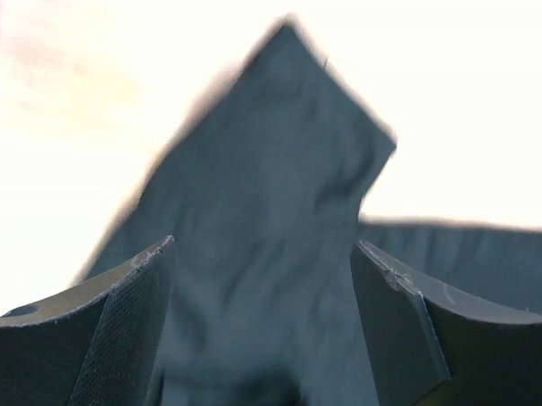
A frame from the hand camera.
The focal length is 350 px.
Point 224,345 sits 0.27 metres from the camera.
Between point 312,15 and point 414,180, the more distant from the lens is point 414,180.
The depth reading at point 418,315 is 0.08 metres.
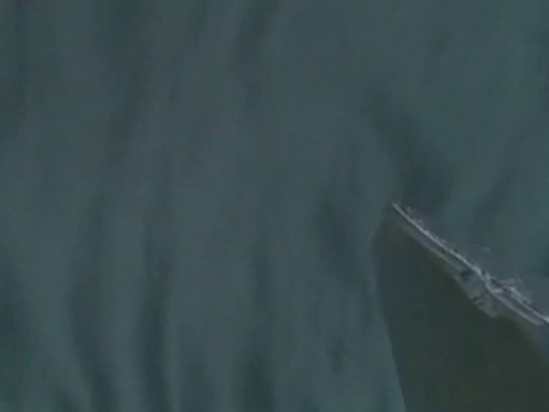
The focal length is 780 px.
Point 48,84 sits 0.31 metres from the camera.
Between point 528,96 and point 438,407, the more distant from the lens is point 528,96.
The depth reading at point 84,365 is 0.35 metres.
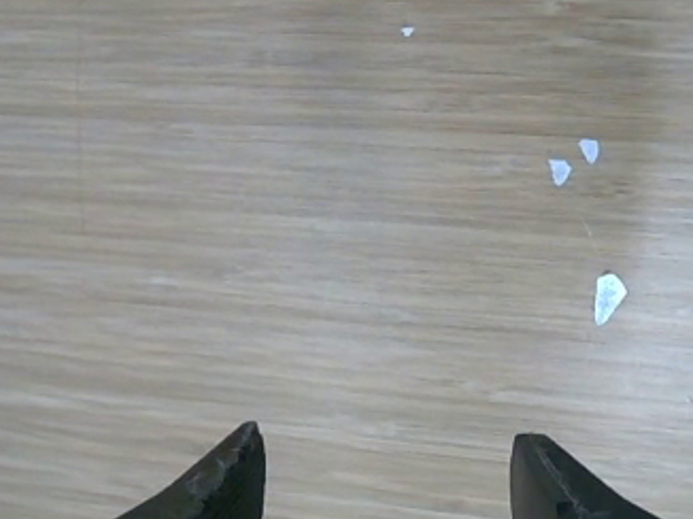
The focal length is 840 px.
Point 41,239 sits 0.30 metres from the camera.
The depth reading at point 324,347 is 0.28 metres.
